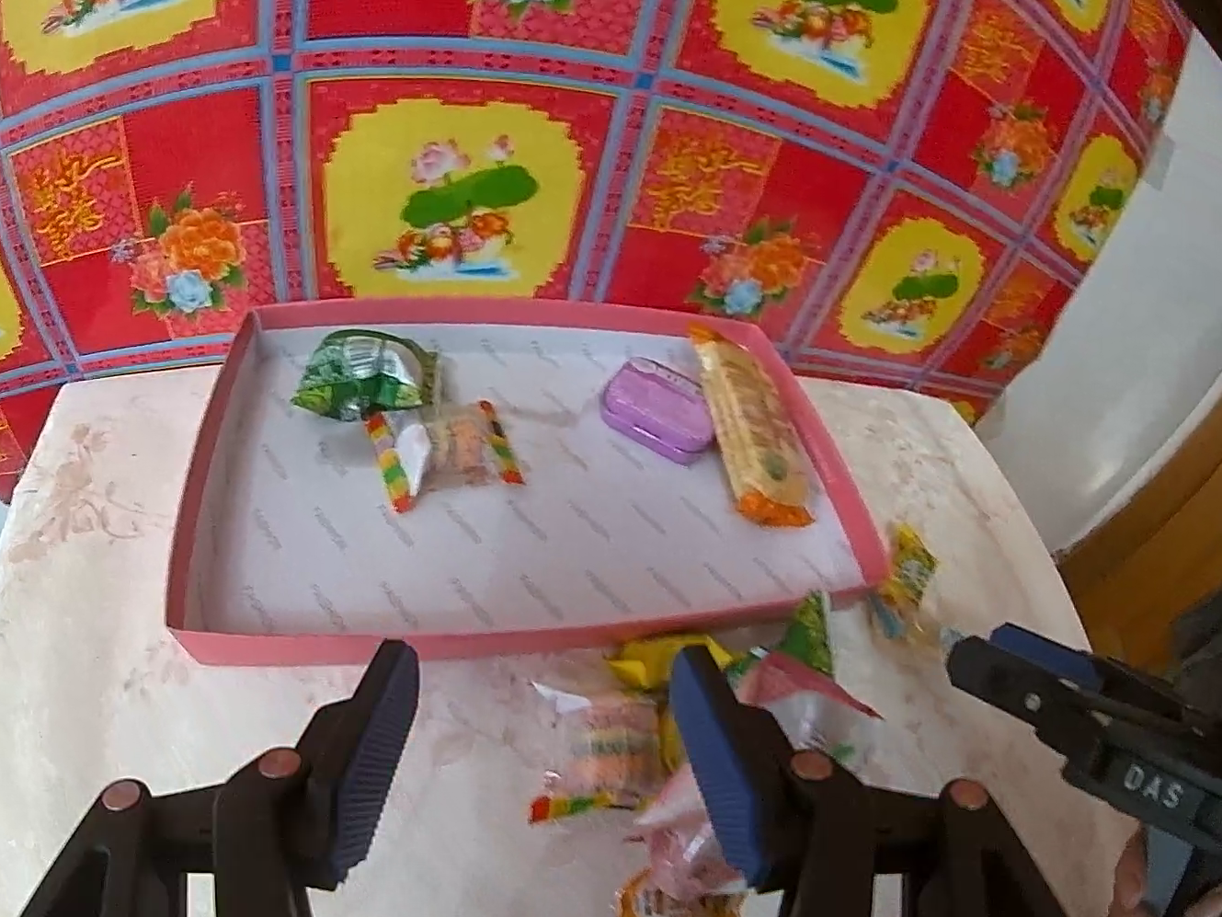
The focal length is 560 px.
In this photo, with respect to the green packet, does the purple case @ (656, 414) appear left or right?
Right
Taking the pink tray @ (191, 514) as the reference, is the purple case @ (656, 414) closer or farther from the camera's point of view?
Farther
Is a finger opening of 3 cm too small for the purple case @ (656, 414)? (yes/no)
Yes
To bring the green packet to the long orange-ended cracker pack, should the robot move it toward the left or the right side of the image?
Right
